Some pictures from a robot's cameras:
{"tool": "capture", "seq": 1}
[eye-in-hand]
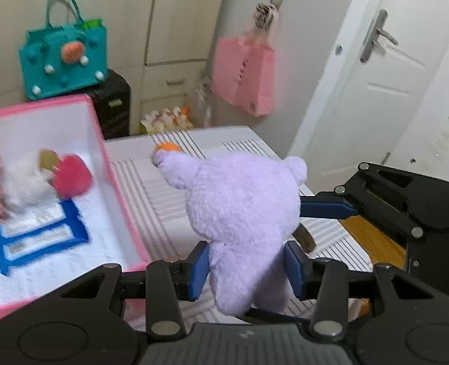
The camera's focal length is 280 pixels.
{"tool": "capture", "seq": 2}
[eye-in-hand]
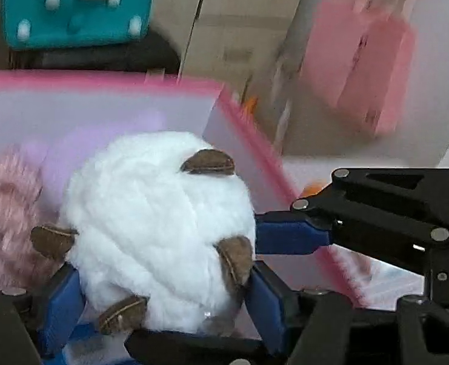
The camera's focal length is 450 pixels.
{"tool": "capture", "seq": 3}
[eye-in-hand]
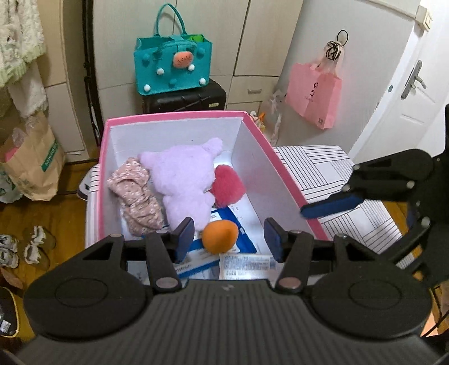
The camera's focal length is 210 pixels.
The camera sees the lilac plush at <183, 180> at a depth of 23.5 cm.
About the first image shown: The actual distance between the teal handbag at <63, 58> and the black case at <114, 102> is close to 26.3 cm.
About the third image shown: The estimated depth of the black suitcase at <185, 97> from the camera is 78.4 cm.
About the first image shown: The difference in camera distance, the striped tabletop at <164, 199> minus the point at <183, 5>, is -61.5 cm.
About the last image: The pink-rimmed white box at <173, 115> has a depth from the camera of 27.1 cm.
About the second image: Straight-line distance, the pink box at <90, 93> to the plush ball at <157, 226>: 21.2 cm.
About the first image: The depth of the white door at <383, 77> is 96.8 cm.
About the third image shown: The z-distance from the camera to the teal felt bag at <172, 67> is 69.0 cm.
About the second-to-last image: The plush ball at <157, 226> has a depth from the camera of 14.1 cm.
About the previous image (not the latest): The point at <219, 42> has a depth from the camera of 125.2 cm.
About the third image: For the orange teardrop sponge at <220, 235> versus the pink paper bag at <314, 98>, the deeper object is the pink paper bag.
